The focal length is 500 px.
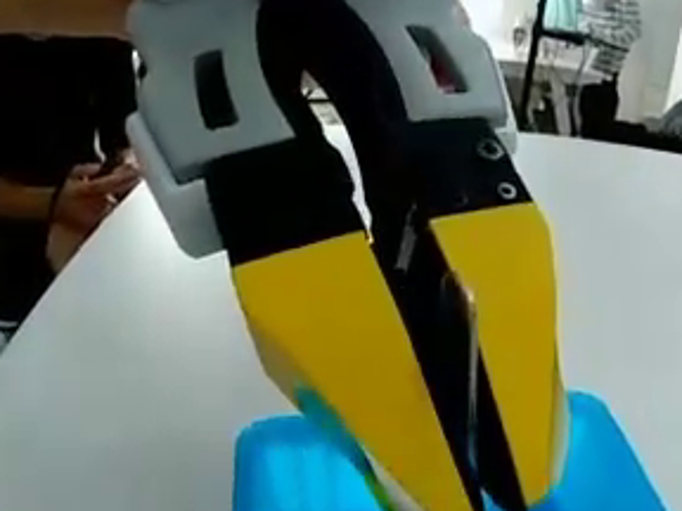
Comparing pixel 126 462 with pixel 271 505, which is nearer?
pixel 271 505

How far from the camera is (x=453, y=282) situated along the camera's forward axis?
0.075 metres

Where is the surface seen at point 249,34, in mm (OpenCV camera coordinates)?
(-22, -49, 102)

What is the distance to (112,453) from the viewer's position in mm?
201

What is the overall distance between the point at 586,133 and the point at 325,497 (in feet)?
8.065

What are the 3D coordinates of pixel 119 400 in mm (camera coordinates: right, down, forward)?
(-117, 68, 232)

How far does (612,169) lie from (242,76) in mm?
602

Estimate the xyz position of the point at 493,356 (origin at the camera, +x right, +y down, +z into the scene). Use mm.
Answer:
(22, 15, 70)

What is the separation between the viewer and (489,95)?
9.7cm

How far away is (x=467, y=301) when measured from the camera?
0.072 metres

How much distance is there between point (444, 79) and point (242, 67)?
0.042m

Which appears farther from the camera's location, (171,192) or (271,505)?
(271,505)

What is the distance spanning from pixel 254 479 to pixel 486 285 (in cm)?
9.7

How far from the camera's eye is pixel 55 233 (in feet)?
2.414

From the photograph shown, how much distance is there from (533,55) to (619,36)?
44.3 centimetres

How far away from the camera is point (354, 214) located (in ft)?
0.254

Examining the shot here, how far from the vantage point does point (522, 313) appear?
0.239 feet

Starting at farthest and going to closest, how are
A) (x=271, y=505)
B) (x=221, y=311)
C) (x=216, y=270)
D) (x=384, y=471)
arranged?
(x=216, y=270) > (x=221, y=311) > (x=271, y=505) > (x=384, y=471)

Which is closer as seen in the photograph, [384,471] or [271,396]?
[384,471]

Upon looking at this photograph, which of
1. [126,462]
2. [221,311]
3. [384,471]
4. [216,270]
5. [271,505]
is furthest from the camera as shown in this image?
[216,270]

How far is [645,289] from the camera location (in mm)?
309

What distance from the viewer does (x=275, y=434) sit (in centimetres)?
14.5

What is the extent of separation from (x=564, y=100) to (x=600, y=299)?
2.077 m
